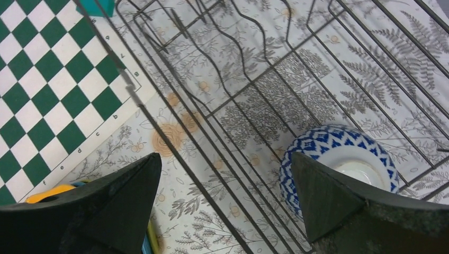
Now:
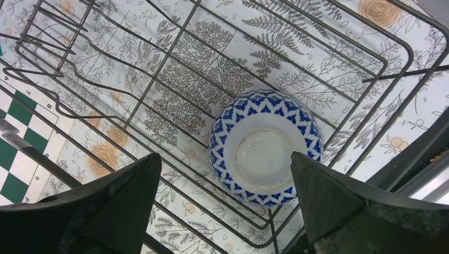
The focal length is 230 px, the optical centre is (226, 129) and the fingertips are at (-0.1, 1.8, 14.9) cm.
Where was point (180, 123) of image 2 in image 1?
[254, 130]
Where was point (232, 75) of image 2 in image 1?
[318, 104]
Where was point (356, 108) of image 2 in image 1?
[430, 171]
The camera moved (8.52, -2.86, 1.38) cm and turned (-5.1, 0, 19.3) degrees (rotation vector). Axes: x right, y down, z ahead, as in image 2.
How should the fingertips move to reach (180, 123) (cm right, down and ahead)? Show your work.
Match in image 1: (254, 130)
Lens distortion: small
With the camera's turn undone = (254, 130) rotated by (5.1, 0, -19.3) degrees = (249, 100)
Disparity in x = 249 - 180 = 69 px
Pixels from centre = 249 - 226 = 23 px
Depth = (focal length * move right - pixels from centre * move ahead) / disparity = (230 * 8.52 - 23 * 1.38) / 69 = (1959.6 - 31.74) / 69 = 1927.86 / 69 = 27.9 cm
Right of the camera = (x - centre x) * depth / focal length = (180 - 226) * 27.9 / 230 = -5.6 cm
Down from the camera = (y - centre y) * depth / focal length = (123 - 129) * 27.9 / 230 = -0.7 cm
Offset = (right, down, depth) - fingertips = (-5.6, -0.7, 27.9) - (-0.1, 1.8, 14.9) = (-5.5, -2.5, 13.0) cm
Between the fingers? no
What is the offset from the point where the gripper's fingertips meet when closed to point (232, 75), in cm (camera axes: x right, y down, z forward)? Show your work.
Match in image 1: (318, 104)
Lens distortion: small
With the camera's turn undone = (318, 104) rotated by (5.1, 0, -19.3) degrees = (303, 54)
Disparity in x = 303 - 232 = 71 px
Pixels from centre = 303 - 226 = 77 px
Depth = (focal length * move right - pixels from centre * move ahead) / disparity = (230 * 8.52 - 77 * 1.38) / 71 = (1959.6 - 106.26) / 71 = 1853.34 / 71 = 26.1 cm
Right of the camera = (x - centre x) * depth / focal length = (232 - 226) * 26.1 / 230 = 0.7 cm
Down from the camera = (y - centre y) * depth / focal length = (75 - 129) * 26.1 / 230 = -6.1 cm
Offset = (right, down, depth) - fingertips = (0.7, -6.1, 26.1) - (-0.1, 1.8, 14.9) = (0.8, -7.9, 11.2) cm
Between the fingers? no
